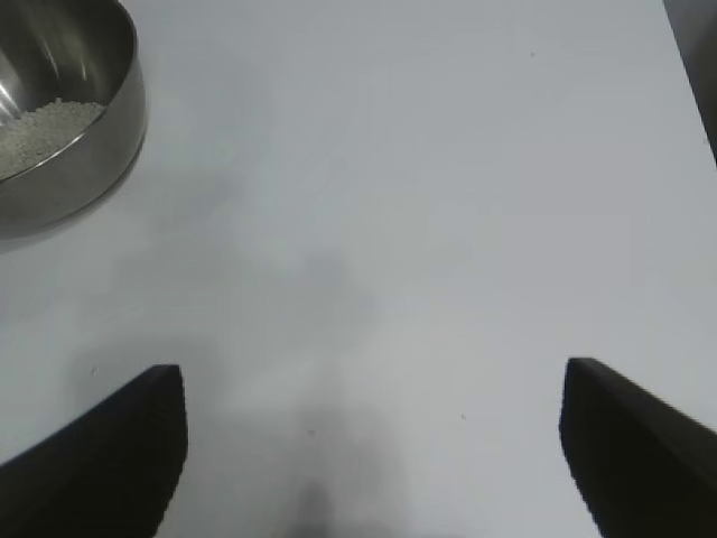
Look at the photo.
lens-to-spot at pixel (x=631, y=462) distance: 9 cm.
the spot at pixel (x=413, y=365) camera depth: 33 cm.
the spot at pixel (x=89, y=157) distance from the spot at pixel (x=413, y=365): 22 cm.
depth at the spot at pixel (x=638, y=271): 36 cm.
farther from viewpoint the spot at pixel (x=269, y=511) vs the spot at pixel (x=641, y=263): The spot at pixel (x=641, y=263).
